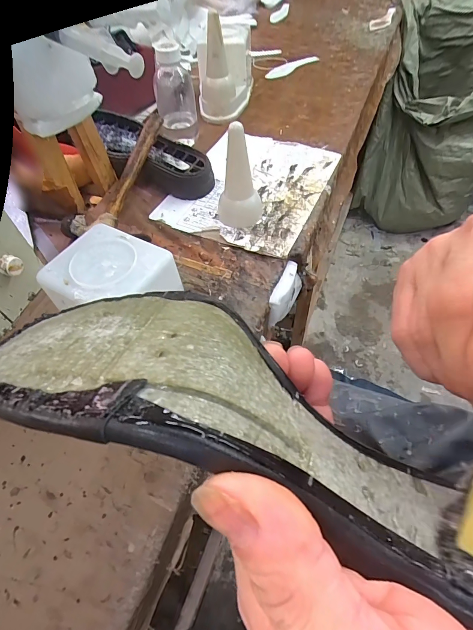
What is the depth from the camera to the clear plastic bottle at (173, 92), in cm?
63.2
